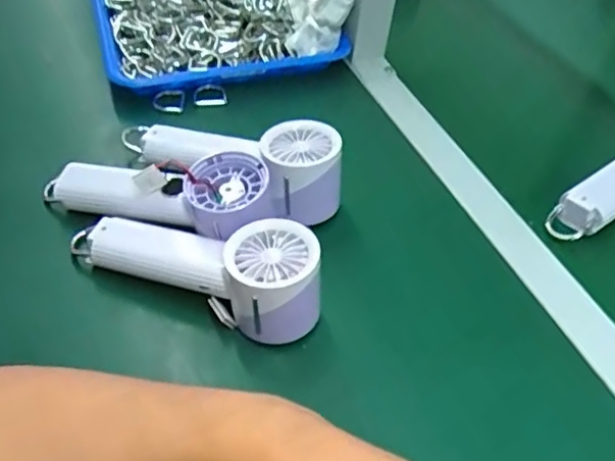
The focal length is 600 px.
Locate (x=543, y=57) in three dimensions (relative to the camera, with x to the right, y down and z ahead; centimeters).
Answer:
(33.2, -24.4, 87.2)

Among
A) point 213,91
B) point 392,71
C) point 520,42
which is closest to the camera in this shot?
point 213,91

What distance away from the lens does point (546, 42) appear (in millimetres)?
858

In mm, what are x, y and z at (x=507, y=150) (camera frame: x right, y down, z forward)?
(307, -123, 947)

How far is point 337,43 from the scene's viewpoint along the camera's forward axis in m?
0.627

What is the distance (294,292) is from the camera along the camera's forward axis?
1.247 feet

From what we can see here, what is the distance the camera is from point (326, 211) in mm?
486

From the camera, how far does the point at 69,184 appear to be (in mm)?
474

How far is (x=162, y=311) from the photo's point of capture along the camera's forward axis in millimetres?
433

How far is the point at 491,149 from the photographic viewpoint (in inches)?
36.98

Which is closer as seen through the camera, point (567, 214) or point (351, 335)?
point (351, 335)

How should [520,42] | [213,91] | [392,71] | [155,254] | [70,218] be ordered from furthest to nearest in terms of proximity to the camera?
[520,42]
[392,71]
[213,91]
[70,218]
[155,254]

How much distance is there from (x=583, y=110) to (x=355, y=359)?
2.161ft

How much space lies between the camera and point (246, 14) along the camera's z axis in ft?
2.118

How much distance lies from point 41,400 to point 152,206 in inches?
7.18

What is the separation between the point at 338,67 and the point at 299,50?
0.045 meters

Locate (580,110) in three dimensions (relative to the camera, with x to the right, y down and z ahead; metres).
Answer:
(0.406, -0.178, 0.922)

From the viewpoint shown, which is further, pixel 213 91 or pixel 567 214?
pixel 213 91

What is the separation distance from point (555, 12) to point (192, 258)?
671mm

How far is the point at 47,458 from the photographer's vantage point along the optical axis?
29.7 centimetres

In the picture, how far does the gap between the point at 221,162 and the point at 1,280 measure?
335 mm

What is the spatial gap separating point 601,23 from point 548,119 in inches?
5.77

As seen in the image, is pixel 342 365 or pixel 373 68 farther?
pixel 373 68
